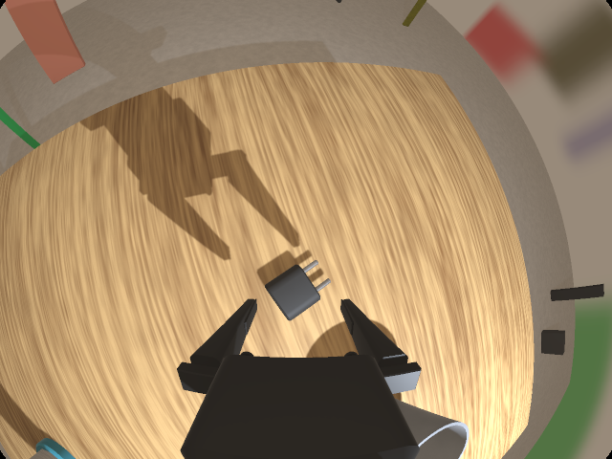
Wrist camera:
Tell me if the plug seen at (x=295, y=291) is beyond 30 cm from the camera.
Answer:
no
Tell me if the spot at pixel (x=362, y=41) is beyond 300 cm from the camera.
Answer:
no
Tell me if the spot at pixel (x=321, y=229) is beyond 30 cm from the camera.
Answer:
no
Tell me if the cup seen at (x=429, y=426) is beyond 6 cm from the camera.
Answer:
yes
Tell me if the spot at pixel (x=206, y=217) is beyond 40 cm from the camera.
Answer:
no
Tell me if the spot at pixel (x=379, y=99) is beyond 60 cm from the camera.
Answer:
no
